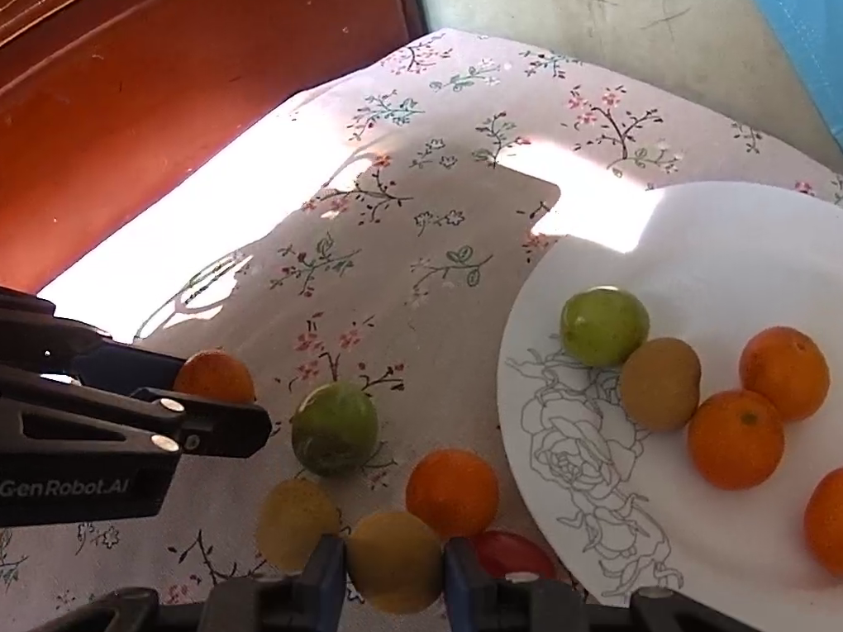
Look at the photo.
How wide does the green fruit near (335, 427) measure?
Approximately 0.029 m.
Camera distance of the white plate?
About 0.215 m from the camera.
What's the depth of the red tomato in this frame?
Around 0.173 m.
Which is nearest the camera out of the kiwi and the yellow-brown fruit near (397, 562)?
Pretty sure it's the yellow-brown fruit.
